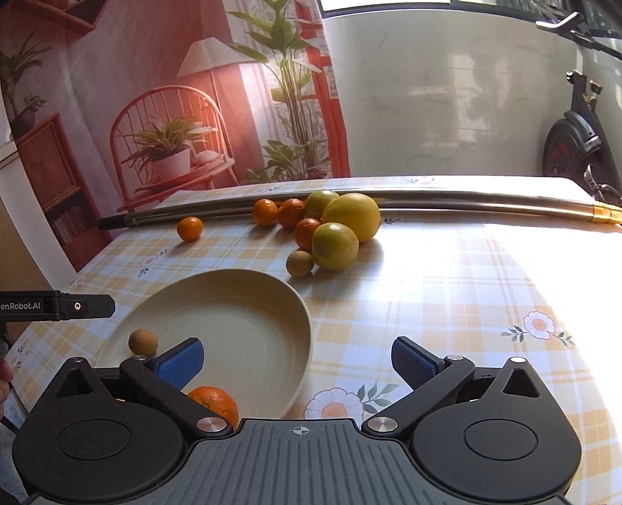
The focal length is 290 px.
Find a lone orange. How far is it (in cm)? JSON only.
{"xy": [189, 228], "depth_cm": 40.8}
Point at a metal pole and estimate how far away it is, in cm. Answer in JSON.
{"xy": [466, 197], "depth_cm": 31.8}
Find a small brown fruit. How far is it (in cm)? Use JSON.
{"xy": [142, 342], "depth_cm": 23.0}
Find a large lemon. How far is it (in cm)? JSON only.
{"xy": [352, 216], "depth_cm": 29.3}
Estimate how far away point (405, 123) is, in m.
1.186
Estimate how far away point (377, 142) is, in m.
1.285
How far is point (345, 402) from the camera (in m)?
0.180
